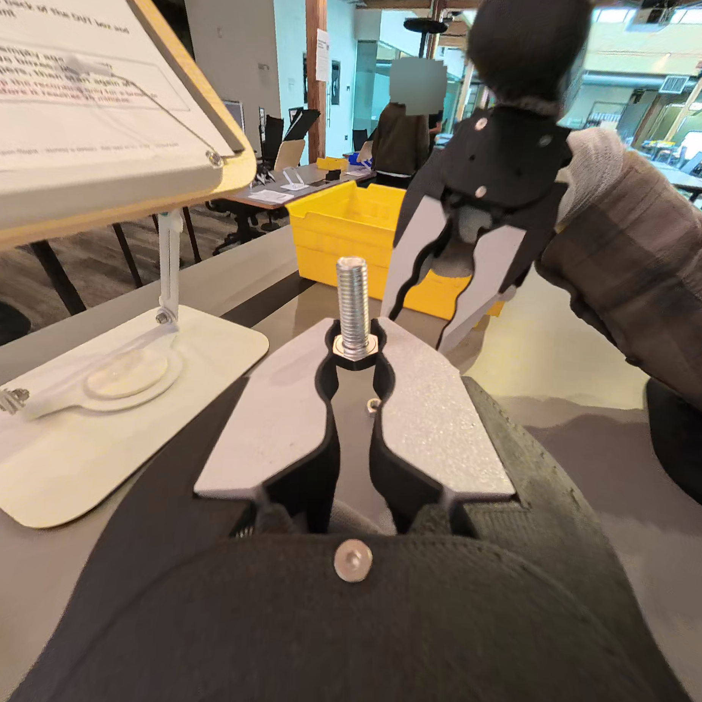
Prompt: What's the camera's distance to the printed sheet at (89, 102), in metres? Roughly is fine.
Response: 0.20m

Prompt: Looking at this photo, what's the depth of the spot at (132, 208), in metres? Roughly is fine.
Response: 0.20m

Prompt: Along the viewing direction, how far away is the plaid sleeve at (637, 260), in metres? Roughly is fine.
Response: 0.23m

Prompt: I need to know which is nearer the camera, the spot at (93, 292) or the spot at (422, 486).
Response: The spot at (422, 486)

